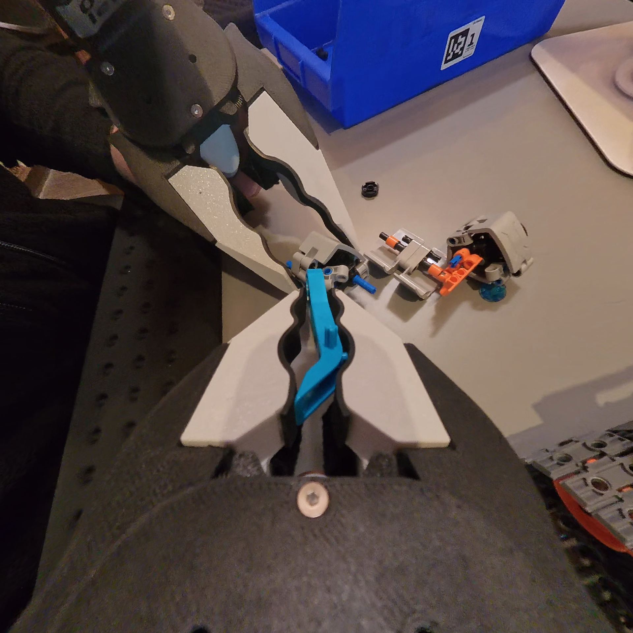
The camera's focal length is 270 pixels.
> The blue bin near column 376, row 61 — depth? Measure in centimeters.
about 24.4 cm
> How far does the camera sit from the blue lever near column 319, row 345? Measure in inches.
about 3.7 in
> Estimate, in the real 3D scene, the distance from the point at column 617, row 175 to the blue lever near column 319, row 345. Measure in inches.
about 11.5 in
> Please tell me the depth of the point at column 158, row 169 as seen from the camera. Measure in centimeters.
about 14.4 cm
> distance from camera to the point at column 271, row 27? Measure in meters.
about 0.306 m
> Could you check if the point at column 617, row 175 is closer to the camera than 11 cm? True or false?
false
